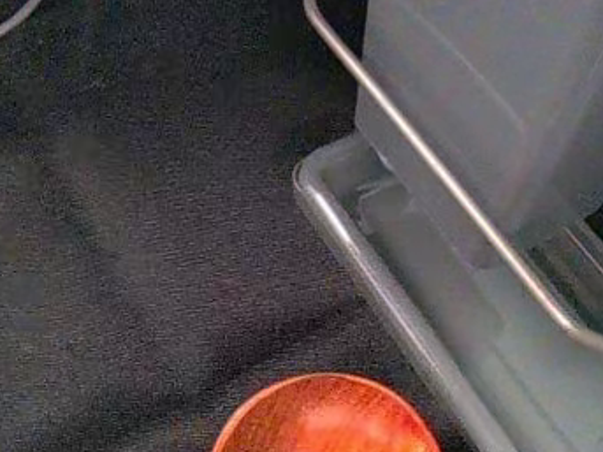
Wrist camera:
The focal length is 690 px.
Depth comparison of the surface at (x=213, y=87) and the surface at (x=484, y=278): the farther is the surface at (x=213, y=87).
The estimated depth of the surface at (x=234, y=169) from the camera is 24 cm.
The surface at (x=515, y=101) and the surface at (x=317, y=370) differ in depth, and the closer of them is the surface at (x=515, y=101).
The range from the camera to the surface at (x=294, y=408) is 18 cm.
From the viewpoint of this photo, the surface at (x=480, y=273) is 21 cm away.
